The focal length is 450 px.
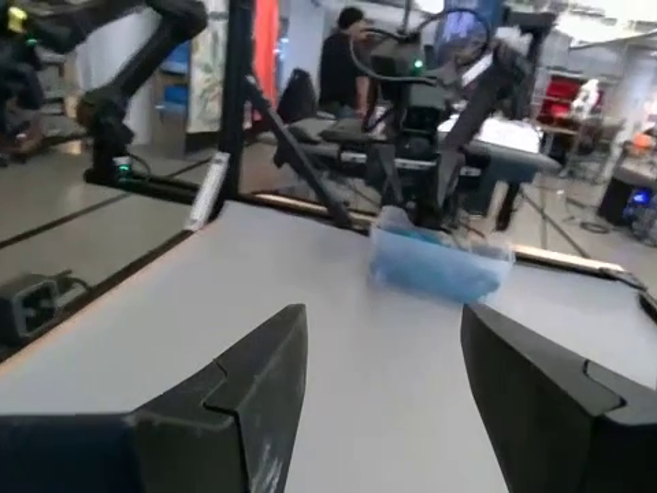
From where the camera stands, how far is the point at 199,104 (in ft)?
13.555

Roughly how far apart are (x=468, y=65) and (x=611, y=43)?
4.713m

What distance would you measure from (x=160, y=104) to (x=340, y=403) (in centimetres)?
474.2

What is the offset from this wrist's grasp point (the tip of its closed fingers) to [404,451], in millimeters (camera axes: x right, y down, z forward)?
(47, 146, 247)

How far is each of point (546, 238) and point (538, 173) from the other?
294.4cm

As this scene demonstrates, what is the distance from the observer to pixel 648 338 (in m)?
0.606

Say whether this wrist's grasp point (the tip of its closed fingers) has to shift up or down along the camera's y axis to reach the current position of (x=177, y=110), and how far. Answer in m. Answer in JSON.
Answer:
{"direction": "up", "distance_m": 1.383}

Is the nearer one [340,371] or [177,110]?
[340,371]

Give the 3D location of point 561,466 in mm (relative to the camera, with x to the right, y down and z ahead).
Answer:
(35, 33, 65)

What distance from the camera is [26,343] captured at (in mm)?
404

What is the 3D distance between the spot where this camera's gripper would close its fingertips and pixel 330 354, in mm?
367

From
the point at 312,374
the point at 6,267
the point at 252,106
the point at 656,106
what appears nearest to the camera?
the point at 312,374

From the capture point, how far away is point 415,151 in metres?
0.533

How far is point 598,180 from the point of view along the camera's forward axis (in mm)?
4506

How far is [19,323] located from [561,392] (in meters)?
0.447

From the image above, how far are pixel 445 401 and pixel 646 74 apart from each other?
16.771ft

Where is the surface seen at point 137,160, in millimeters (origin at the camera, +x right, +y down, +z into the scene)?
(-378, -170, 899)

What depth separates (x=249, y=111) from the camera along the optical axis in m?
0.774

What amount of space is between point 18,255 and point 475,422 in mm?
2192

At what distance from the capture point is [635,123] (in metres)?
4.269

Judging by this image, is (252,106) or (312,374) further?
(252,106)

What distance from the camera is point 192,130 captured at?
4.242m

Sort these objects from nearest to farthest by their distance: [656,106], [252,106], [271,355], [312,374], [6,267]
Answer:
1. [271,355]
2. [312,374]
3. [252,106]
4. [6,267]
5. [656,106]

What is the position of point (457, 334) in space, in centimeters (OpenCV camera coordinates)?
(15.8, 10.8, 54.0)

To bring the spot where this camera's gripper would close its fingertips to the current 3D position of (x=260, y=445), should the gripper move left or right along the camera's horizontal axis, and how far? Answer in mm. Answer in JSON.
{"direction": "left", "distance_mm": 25}

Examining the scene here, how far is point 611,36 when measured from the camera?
166.62 inches
